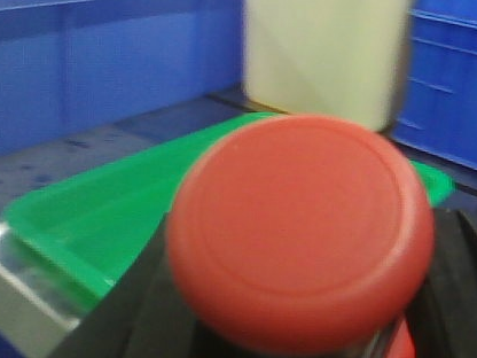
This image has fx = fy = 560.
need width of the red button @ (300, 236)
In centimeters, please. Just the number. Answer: 4.0
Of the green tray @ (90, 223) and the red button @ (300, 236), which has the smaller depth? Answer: red button
